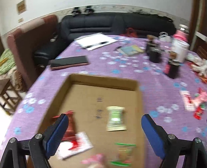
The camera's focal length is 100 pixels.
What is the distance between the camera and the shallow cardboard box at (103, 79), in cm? 28.4 cm
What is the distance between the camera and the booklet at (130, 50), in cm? 46.8 cm
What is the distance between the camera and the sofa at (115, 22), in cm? 122.0 cm
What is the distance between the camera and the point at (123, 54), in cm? 45.0 cm
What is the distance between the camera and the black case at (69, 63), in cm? 38.1 cm
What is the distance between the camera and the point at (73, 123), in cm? 21.5 cm
